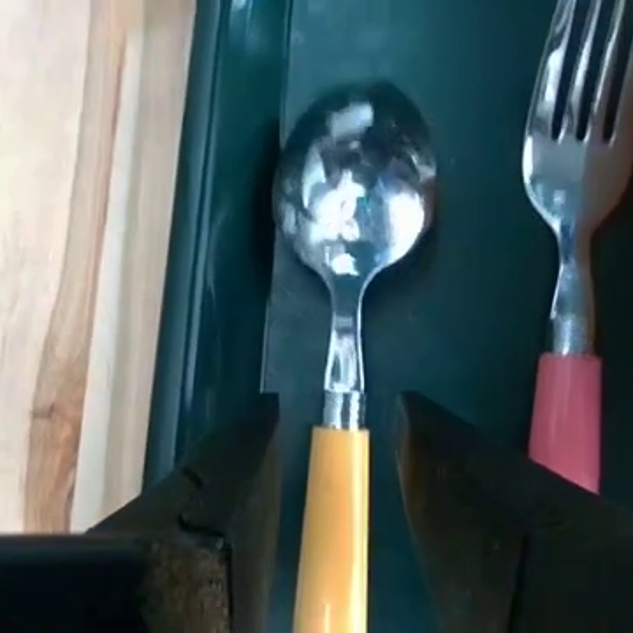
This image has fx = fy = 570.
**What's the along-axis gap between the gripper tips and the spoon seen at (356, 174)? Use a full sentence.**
In the gripper's forward direction, the gap from the tips to the spoon seen at (356, 174) measures 44 mm.

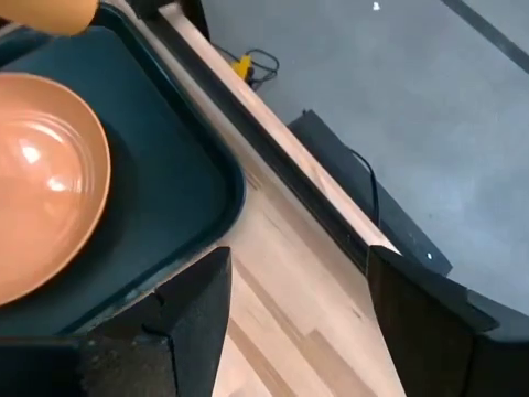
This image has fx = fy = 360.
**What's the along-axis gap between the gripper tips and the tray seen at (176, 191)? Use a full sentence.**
In the gripper's forward direction, the gap from the tips to the tray seen at (176, 191) measures 264 mm.

